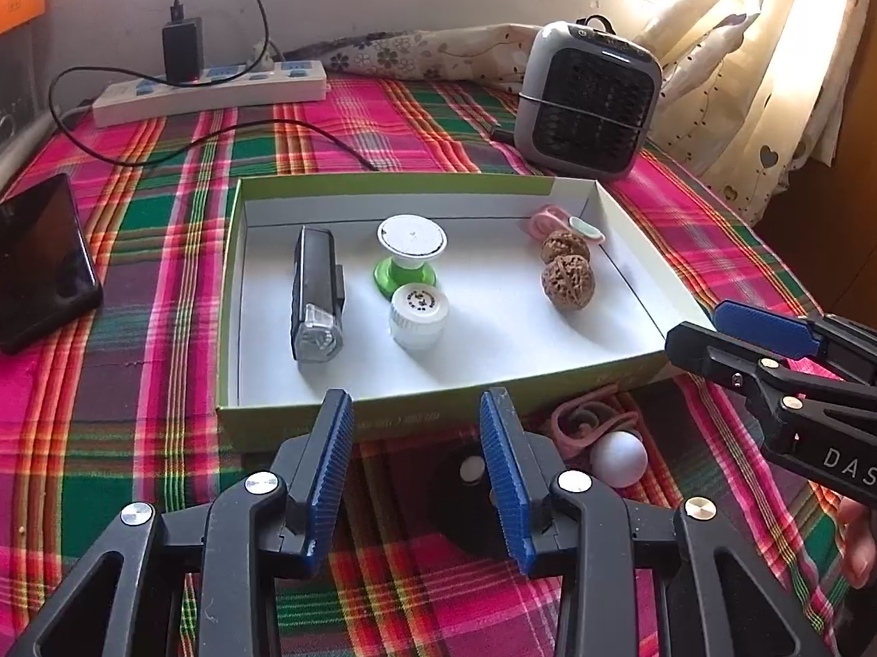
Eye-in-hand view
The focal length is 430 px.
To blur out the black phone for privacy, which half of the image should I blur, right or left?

Left

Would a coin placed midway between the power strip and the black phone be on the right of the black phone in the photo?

Yes

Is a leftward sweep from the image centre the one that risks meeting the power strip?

Yes

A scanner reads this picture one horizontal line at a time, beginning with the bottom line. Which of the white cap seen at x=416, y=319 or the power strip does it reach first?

The white cap

